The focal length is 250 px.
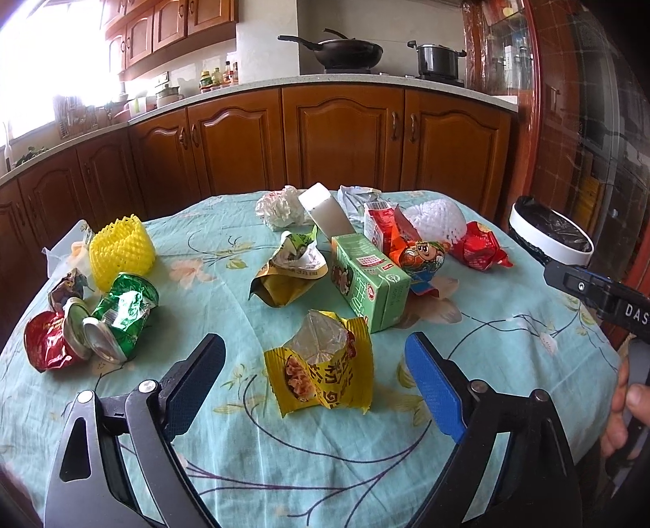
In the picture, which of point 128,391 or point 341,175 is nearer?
point 128,391

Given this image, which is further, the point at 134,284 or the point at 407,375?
the point at 134,284

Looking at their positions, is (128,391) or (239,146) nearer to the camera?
(128,391)

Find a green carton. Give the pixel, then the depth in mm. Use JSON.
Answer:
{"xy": [368, 284], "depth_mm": 181}

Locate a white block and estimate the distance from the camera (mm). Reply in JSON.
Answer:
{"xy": [327, 215], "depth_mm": 238}

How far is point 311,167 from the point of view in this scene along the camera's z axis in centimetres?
93.0

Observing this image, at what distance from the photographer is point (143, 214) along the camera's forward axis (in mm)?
1172

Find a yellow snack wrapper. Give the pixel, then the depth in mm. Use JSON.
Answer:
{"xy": [321, 370], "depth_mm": 113}

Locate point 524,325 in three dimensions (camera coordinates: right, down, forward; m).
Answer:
(0.197, 0.055, 0.167)

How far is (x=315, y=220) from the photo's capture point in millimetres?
237

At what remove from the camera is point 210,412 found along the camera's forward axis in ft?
0.444

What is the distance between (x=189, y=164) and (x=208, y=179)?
5.14 inches

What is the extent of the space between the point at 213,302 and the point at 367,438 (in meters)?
0.181

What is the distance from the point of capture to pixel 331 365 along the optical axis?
0.366 ft

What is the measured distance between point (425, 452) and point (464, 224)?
23.1cm

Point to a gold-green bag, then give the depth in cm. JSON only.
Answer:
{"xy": [289, 272], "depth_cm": 19.2}

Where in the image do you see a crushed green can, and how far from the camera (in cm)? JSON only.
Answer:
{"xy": [122, 313], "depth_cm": 18.2}

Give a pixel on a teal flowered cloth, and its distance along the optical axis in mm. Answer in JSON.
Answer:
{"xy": [203, 252], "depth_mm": 308}

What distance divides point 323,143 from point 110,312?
885mm

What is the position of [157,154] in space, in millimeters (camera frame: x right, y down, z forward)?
(-784, -570, 997)

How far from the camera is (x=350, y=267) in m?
0.208

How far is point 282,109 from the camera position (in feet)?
2.661

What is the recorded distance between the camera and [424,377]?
0.088 m
